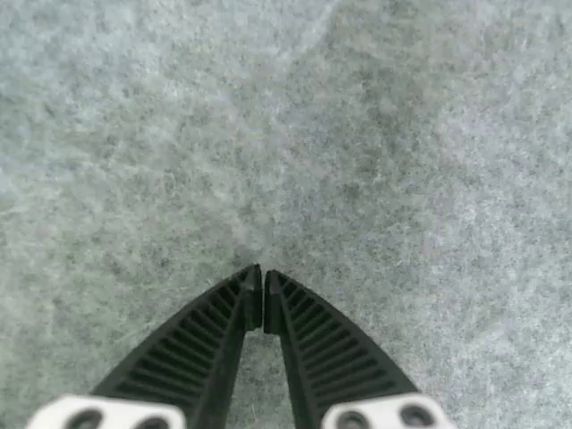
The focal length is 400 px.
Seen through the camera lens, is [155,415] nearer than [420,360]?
Yes

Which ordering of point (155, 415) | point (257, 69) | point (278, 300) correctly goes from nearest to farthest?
1. point (155, 415)
2. point (278, 300)
3. point (257, 69)

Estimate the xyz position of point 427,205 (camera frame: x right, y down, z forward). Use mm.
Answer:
(53, -1, 146)

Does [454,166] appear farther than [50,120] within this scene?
Yes

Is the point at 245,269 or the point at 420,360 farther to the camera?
the point at 420,360

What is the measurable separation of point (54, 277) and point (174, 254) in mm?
34

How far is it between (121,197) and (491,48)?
0.143 m

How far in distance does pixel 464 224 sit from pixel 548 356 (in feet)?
0.203

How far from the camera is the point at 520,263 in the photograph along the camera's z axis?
0.154m

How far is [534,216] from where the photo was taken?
0.157 metres

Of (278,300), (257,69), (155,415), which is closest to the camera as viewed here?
(155,415)

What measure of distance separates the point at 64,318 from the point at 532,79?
0.183 meters

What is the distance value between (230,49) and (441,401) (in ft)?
0.461

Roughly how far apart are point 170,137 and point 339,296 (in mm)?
76

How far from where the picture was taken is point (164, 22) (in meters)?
0.126

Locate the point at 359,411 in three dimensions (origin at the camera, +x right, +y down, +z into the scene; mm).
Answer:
(14, 35, 70)

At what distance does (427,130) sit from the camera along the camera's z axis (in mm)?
146

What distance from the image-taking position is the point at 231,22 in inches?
5.15

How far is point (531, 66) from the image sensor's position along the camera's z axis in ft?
0.516

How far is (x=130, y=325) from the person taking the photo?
122mm

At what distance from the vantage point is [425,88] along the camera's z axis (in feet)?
0.481

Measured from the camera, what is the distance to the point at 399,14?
14.4cm

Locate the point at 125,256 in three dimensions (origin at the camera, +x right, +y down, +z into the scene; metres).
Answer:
(-0.047, 0.014, 0.122)
